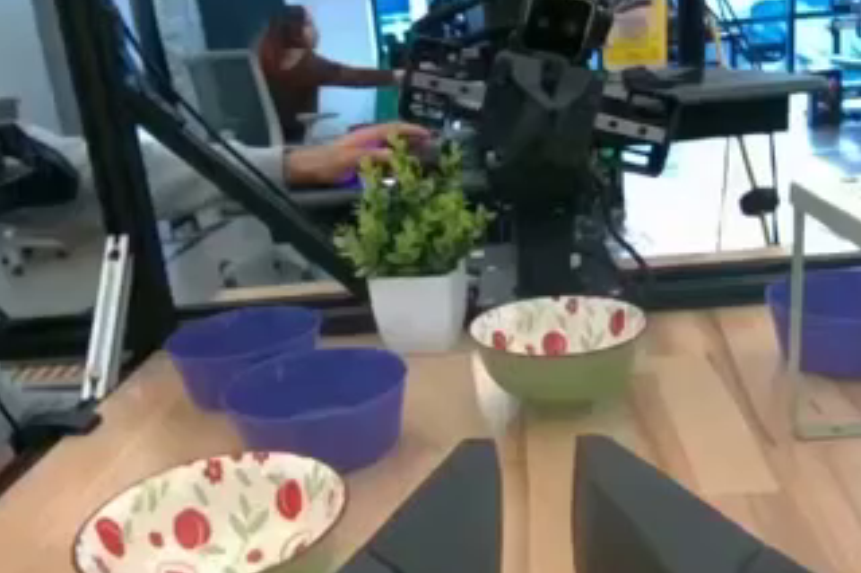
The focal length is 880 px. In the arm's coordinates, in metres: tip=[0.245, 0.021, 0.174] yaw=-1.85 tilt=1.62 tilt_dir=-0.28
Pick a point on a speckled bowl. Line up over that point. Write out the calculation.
Speckled bowl: at (203, 550)
Going straight down, the gripper lands: below the picture
Gap right in the picture ~ -0.144 m
Gap up in the picture ~ 0.256 m
Picture right, in the arm's axes = (cos(yaw), sin(yaw)) = (cos(-1.85), sin(-1.85)) = (-0.276, -0.961)
Picture up, in the arm's axes = (-sin(yaw), cos(yaw)) = (0.961, -0.276)
Move = gap right * picture right + gap up * picture up = -0.144 * (-0.276, -0.961) + 0.256 * (0.961, -0.276) = (0.286, 0.068) m
Target = tip + move = (0.245, 0.021) + (0.286, 0.068) = (0.531, 0.089) m
Length of the move = sqrt(0.286**2 + 0.068**2) = 0.294 m
Lined up before moving (within 0.02 m)? 0.294 >= 0.02, so no
